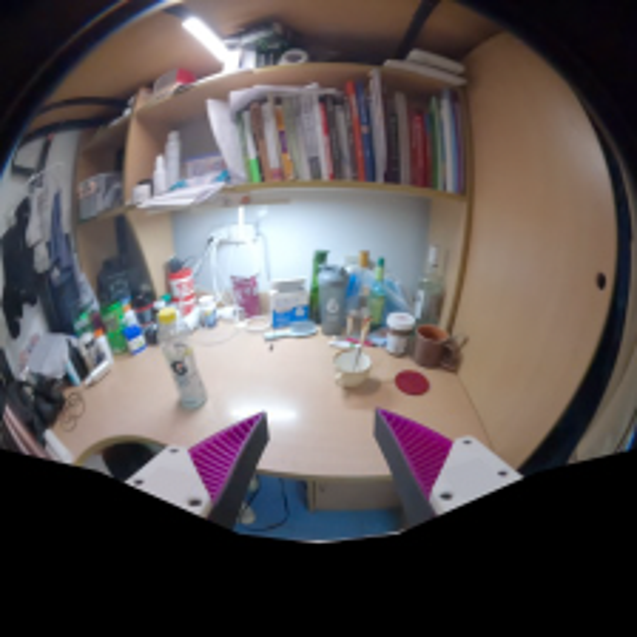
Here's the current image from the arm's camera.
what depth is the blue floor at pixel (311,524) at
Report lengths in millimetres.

816 mm

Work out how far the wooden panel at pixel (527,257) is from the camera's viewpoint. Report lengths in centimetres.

32.1 cm

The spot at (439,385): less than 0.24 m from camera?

no

